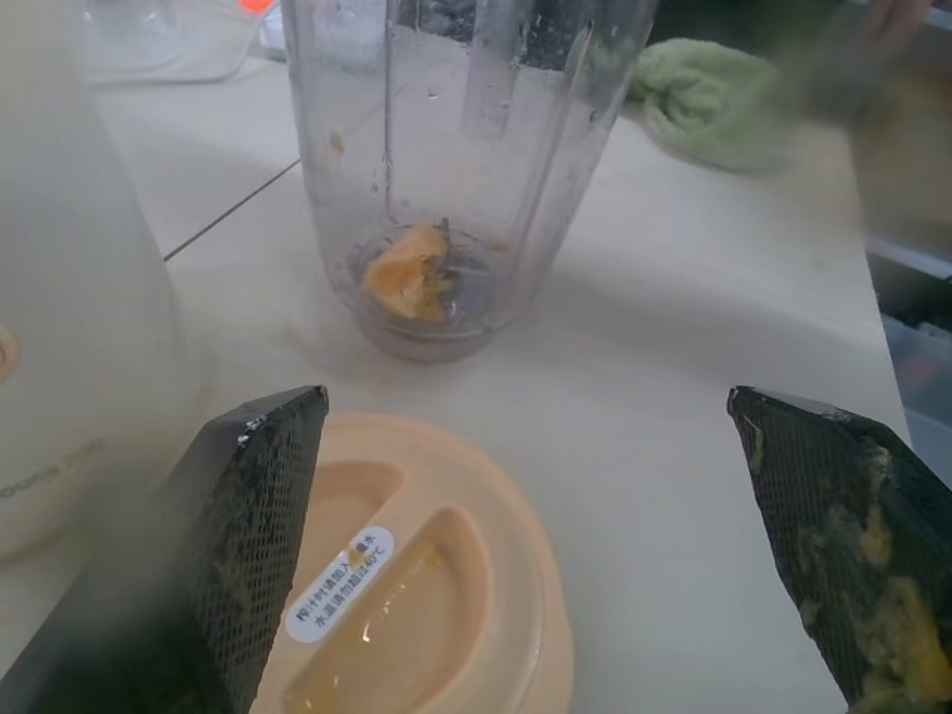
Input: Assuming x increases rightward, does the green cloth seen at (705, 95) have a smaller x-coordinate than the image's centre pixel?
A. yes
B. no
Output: B.
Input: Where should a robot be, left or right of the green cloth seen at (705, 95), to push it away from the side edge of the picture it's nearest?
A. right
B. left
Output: A.
